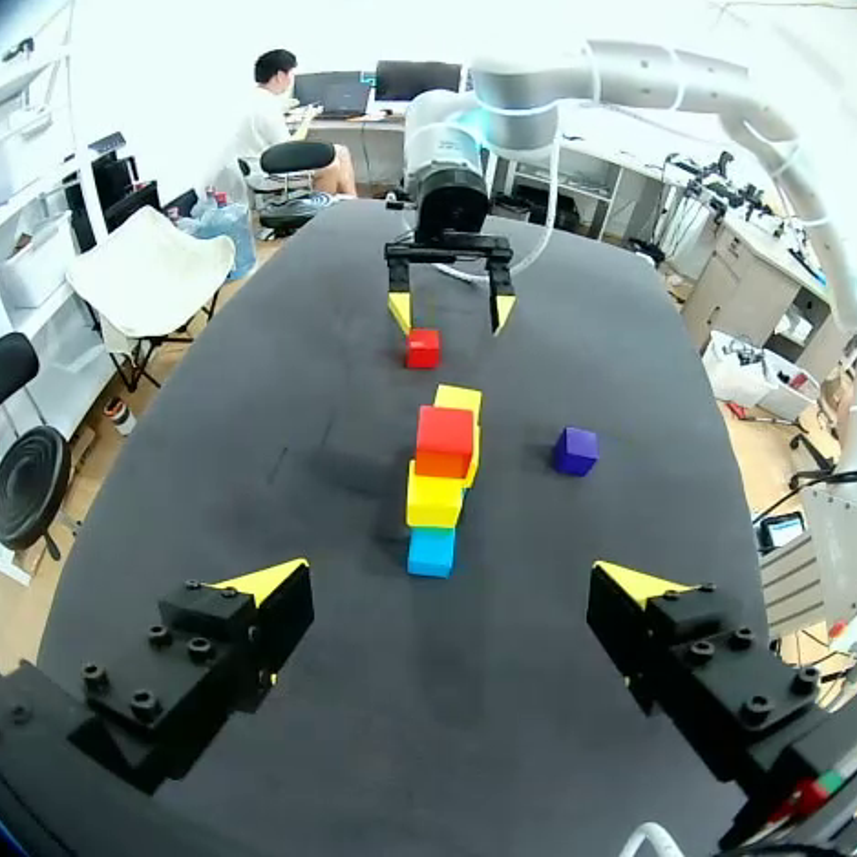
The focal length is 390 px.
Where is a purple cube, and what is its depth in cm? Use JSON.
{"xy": [574, 454], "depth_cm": 32.3}
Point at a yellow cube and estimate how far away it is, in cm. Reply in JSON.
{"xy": [433, 496], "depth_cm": 21.6}
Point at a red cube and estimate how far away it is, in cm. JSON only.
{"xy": [421, 340], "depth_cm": 38.7}
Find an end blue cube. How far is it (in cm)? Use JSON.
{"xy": [433, 545], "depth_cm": 25.7}
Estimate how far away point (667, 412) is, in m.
0.414
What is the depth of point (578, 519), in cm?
31.6
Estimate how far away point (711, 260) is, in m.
1.629
